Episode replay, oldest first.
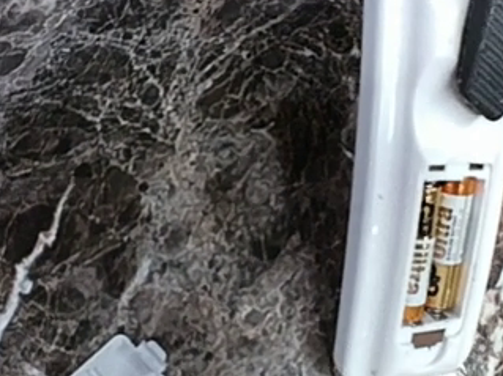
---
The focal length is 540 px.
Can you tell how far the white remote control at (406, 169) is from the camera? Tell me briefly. Somewhere near 0.139 meters.
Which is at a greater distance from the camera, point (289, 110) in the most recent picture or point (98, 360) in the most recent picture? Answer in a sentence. That's point (289, 110) in the most recent picture.
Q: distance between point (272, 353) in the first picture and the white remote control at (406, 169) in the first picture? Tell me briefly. Close to 0.076 meters.
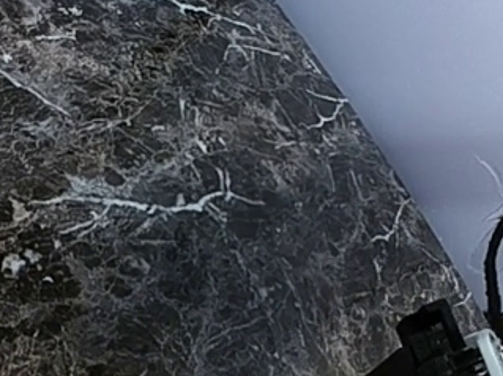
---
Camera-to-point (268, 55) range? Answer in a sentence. I'd estimate 0.678 meters.
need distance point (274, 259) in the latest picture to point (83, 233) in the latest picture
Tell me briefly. 0.182 meters
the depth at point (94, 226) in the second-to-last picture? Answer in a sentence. The camera is 0.170 meters from point (94, 226) in the second-to-last picture.
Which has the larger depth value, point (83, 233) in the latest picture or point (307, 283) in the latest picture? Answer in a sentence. Point (307, 283) in the latest picture is the more distant one.
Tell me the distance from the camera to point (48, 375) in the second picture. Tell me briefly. 0.257 meters, roughly.
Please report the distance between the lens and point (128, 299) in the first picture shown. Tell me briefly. Close to 0.167 meters.
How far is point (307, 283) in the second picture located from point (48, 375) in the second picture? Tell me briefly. About 0.259 meters.
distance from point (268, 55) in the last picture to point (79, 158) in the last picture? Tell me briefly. 0.381 meters or so.
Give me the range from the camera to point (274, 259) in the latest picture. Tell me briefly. Depth: 0.453 meters.
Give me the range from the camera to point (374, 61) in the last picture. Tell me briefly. 0.835 meters from the camera.
